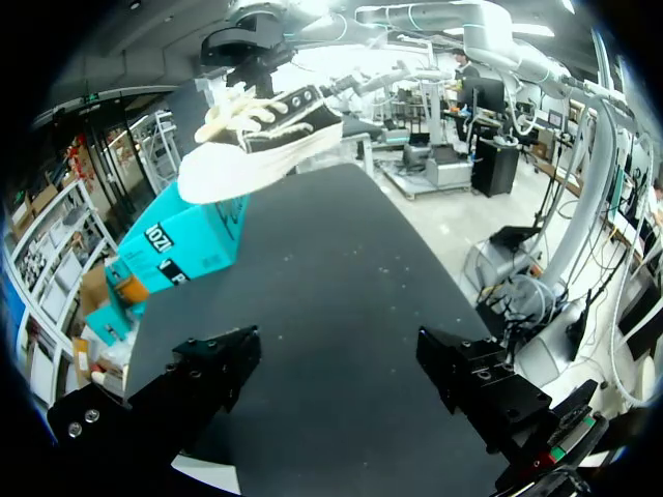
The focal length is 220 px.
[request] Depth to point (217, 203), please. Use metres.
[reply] 0.406 m.
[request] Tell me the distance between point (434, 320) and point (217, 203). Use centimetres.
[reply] 46.1 cm.
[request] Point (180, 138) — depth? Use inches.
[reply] 49.0 in.
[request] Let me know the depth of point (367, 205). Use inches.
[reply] 20.9 in.
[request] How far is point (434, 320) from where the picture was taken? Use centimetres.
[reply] 28.4 cm.
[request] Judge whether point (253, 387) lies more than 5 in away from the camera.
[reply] Yep.
